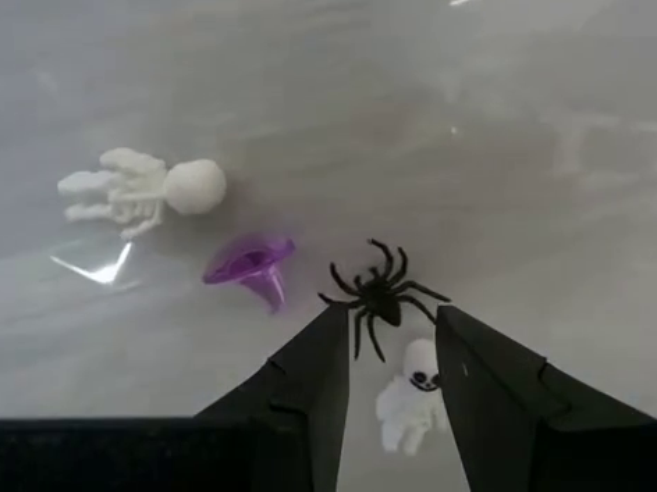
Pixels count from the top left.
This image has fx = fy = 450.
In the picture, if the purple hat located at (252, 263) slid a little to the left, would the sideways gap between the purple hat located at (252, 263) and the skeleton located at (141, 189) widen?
no
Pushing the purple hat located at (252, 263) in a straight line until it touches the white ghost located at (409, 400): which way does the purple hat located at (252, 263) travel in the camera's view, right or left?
right
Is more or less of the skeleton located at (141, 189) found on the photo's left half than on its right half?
more
